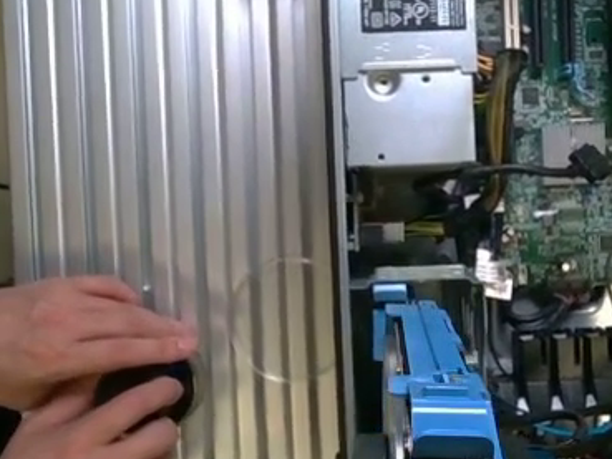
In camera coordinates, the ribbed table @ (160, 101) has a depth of 50 centimetres.
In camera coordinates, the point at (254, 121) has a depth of 50 centimetres.
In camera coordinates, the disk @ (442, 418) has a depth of 12 centimetres.
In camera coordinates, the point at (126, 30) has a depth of 50 centimetres.
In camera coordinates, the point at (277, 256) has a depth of 50 centimetres.
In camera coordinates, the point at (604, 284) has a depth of 44 centimetres.
